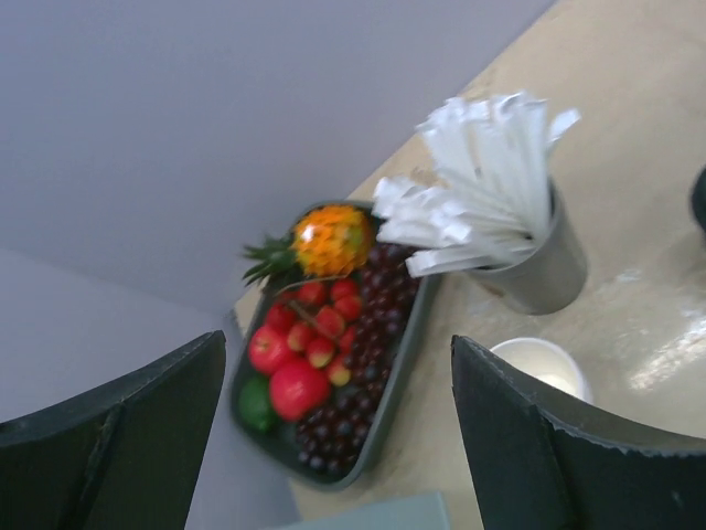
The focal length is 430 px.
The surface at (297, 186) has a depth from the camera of 0.64 metres.
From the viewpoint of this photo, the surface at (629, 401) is 0.40 metres away.
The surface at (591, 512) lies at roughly 0.06 metres from the camera.
